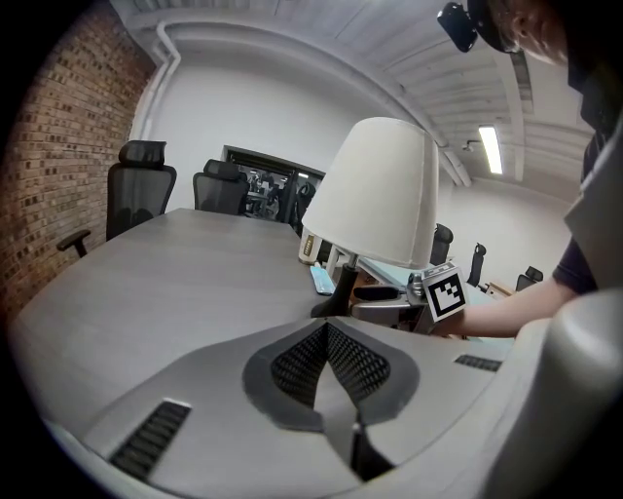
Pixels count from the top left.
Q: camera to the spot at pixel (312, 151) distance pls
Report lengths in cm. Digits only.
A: 166.0
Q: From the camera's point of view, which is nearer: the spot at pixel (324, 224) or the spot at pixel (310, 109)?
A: spot at pixel (324, 224)
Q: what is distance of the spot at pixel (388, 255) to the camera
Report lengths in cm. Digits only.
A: 14.1
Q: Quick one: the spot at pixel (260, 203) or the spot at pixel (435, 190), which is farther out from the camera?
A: spot at pixel (260, 203)
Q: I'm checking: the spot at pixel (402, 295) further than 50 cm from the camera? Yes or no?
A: No
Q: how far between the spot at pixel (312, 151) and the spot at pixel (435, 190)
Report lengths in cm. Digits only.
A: 188.8
